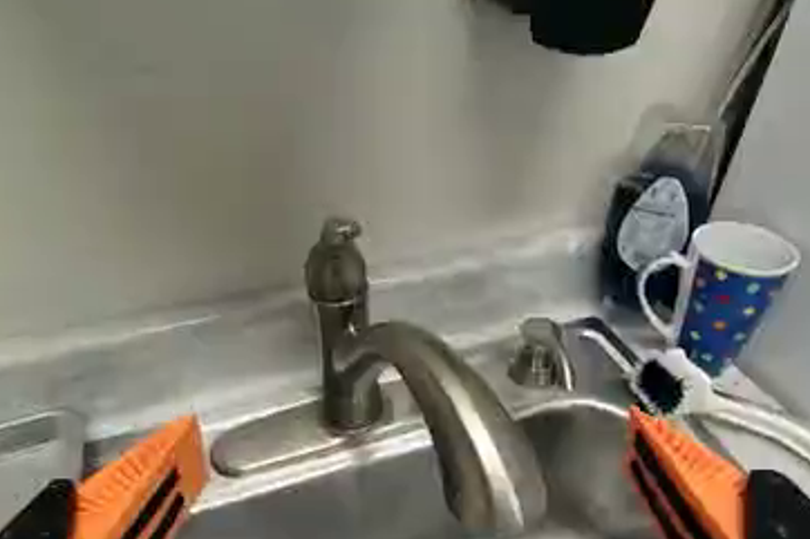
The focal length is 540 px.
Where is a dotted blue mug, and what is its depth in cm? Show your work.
Pixel: (735, 269)
Endpoints: (670, 339), (753, 226)
Apparent size = sqrt((753 - 670)^2 + (339 - 226)^2) = 140 px
Physical size: about 13.2 cm
Distance = focal length * physical size / apparent size = 540 * 13.2 / 140 = 50.9 cm
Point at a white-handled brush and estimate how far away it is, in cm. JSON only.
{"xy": [670, 381], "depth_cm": 49.8}
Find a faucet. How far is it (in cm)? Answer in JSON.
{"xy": [482, 448], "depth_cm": 26.1}
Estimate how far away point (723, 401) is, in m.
0.496
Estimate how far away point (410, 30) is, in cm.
42.4
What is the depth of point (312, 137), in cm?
45.0
